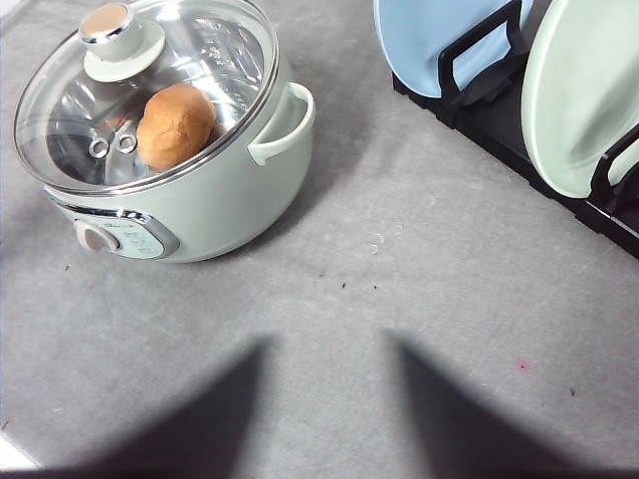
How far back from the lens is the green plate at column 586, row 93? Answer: 36.5 cm.
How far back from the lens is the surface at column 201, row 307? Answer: 43.5 cm.
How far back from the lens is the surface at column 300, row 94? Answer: 38.0 cm.
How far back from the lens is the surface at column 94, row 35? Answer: 35.0 cm.
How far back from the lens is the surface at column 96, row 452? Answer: 39.0 cm.
